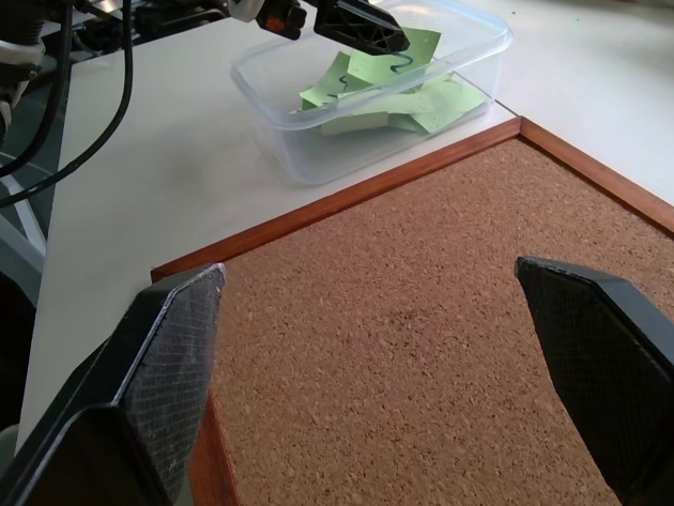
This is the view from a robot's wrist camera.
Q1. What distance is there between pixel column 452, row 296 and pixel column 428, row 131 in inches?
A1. about 6 in

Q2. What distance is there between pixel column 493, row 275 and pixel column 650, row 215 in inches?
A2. about 4 in

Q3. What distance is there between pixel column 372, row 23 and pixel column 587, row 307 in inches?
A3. about 11 in

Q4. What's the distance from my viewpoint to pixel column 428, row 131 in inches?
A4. about 13 in

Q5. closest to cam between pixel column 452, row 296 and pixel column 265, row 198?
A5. pixel column 452, row 296

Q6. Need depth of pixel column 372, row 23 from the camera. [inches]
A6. about 12 in

